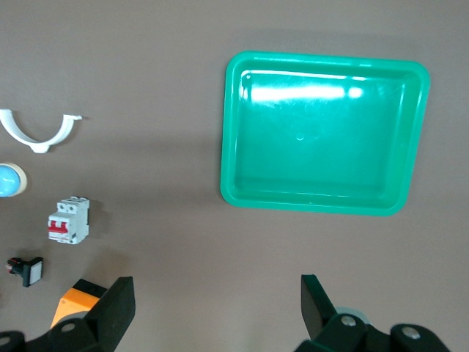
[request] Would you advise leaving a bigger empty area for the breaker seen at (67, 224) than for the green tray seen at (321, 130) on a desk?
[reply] no
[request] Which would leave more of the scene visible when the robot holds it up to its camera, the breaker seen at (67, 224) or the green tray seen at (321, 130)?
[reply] the breaker
